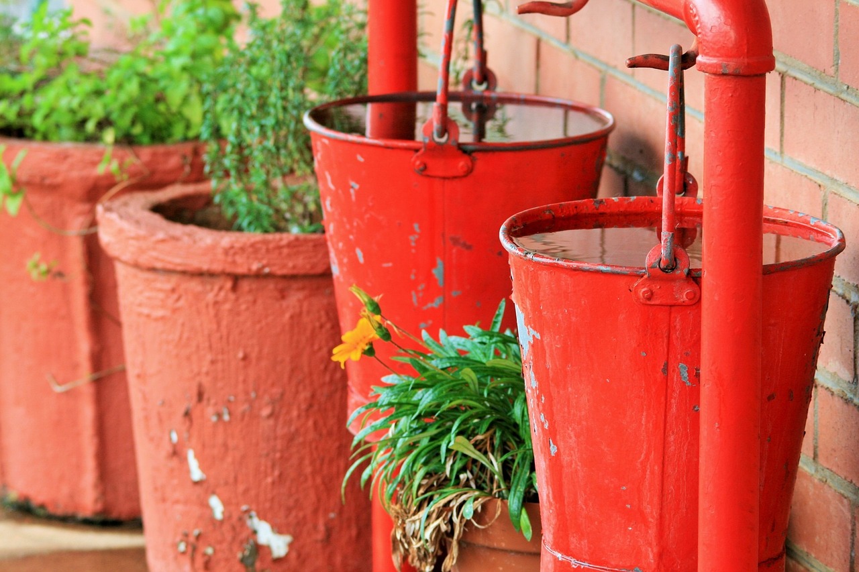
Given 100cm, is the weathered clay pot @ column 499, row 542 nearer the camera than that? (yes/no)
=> no
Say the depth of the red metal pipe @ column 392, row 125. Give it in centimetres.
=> 178.2cm
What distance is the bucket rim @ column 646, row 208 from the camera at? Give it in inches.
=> 55.7in
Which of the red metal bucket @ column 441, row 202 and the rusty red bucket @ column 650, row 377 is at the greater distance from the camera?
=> the red metal bucket
